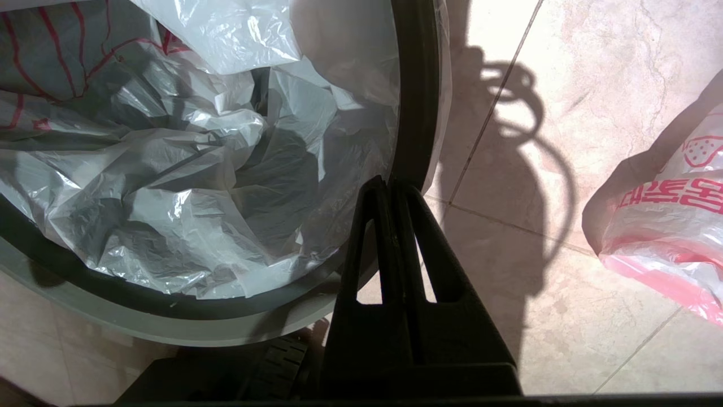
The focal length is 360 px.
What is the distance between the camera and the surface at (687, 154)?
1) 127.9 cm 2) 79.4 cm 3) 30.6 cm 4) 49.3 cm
3
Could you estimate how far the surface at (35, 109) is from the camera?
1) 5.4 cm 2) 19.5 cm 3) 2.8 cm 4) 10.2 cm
2
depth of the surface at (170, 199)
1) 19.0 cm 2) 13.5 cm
1
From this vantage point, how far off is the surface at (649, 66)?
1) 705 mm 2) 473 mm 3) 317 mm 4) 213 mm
3
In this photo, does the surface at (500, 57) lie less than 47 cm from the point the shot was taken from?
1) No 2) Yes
2
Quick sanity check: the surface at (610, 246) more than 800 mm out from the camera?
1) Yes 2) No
2
